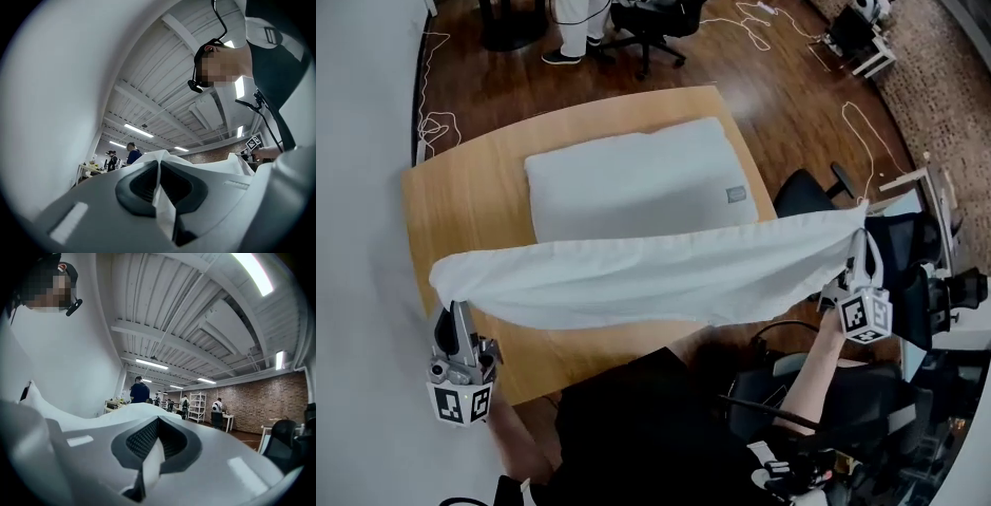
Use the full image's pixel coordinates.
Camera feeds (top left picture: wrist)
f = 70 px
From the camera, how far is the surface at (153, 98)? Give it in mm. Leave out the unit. 2225
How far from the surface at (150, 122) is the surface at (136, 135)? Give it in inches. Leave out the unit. 72.1
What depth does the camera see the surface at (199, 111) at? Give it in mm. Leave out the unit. 2076
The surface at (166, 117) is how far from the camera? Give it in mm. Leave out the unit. 2471
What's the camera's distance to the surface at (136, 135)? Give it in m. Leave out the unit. 4.620
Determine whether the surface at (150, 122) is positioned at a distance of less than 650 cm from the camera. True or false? True.
